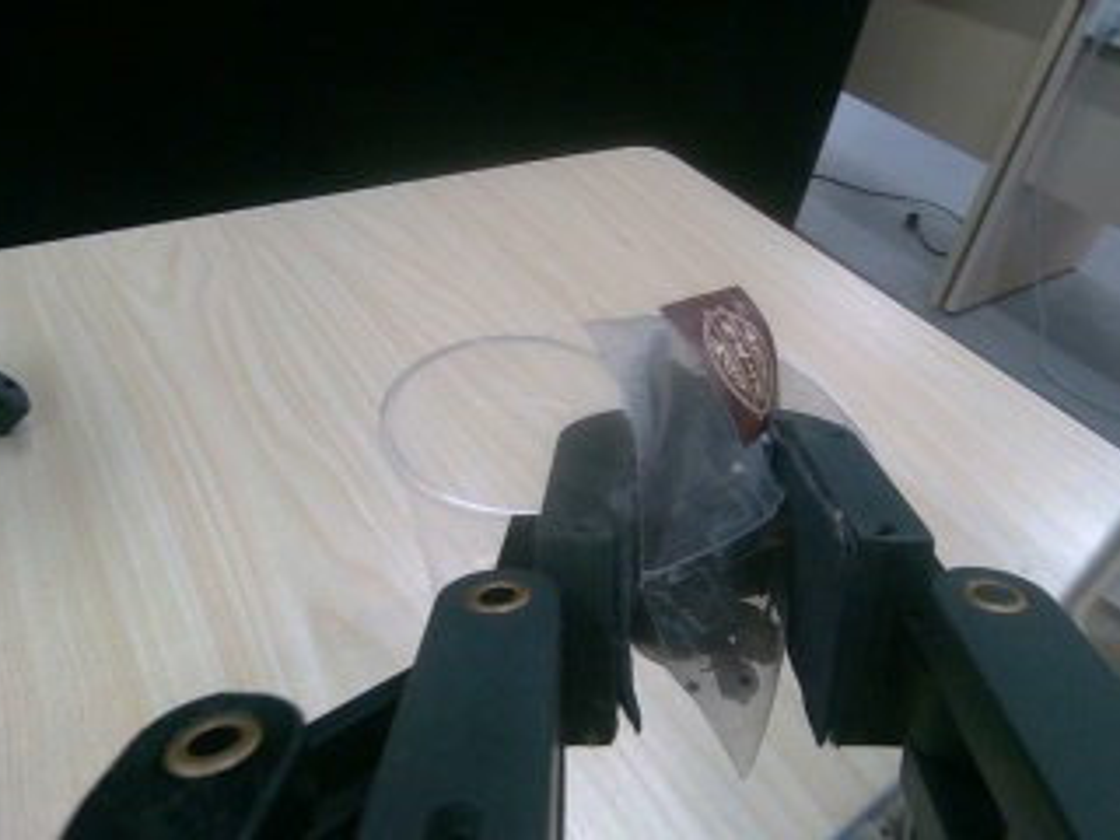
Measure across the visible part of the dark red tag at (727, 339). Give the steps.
Physical size ≈ 1.9 cm
Edge pixels: (701, 296), (771, 409)
Apparent size = √((771 - 701)² + (409 - 296)²) = 133 px
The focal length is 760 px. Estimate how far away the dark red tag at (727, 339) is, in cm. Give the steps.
Distance = focal length · physical size / apparent size = 760 · 1.9 / 133 = 10.9 cm
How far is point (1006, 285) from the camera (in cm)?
171.0
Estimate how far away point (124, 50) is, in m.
0.600
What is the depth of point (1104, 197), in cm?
134.7
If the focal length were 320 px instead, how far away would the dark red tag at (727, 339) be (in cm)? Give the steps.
Distance = focal length · physical size / apparent size = 320 · 1.9 / 133 = 4.6 cm
